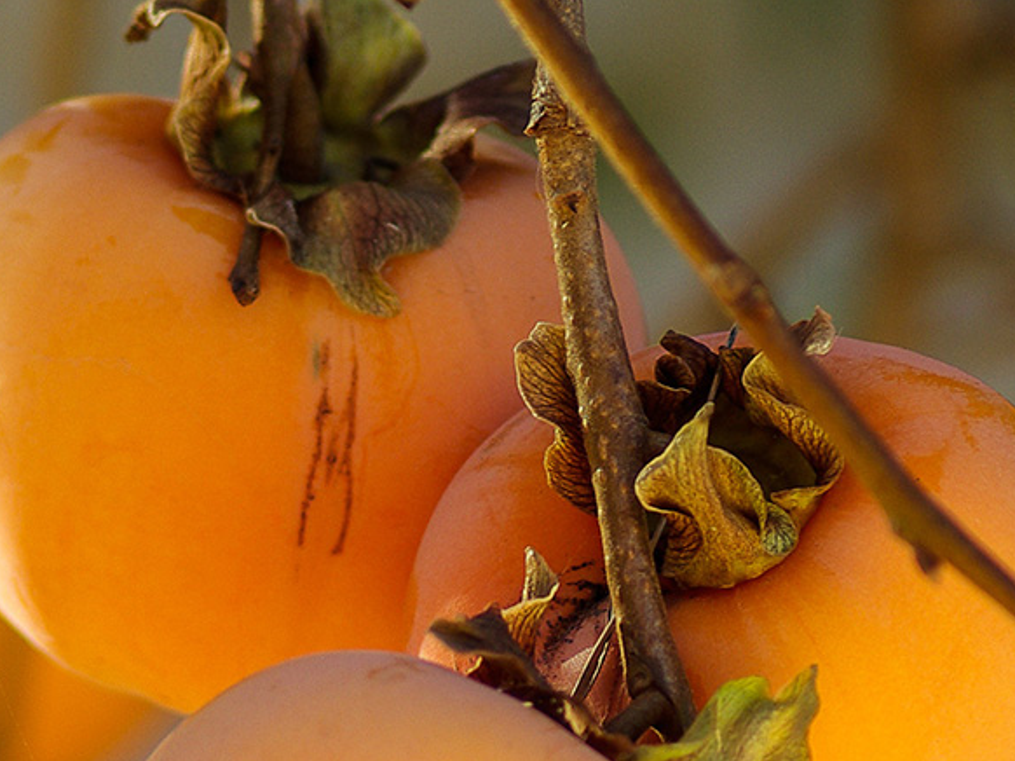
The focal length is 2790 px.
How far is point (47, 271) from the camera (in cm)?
28.3
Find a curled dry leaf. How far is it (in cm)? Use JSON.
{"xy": [701, 451], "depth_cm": 24.0}
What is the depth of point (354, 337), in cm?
28.2
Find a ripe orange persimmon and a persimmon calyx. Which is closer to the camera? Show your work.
Ripe orange persimmon: at (196, 404), depth ≈ 28.0 cm
Persimmon calyx: at (333, 130), depth ≈ 31.3 cm
Comparison: 28.0 < 31.3
Closer to the camera: ripe orange persimmon
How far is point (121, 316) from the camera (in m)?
0.280
